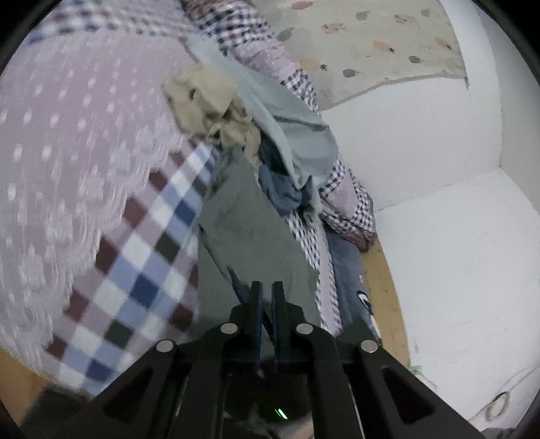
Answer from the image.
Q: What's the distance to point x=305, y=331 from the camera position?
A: 7.6 cm
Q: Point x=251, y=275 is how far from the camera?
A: 28.9 cm
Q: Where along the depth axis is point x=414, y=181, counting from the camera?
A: 147.6 cm
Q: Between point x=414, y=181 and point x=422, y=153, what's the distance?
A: 28.2 cm
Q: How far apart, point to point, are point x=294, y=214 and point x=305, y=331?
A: 61.9 cm
